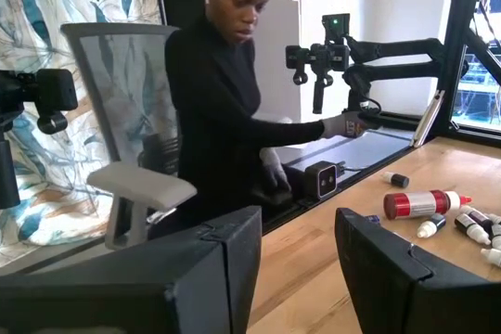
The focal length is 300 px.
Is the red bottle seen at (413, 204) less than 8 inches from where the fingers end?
no
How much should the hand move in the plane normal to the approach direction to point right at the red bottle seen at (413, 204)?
right 6.8 inches, down 5.1 inches
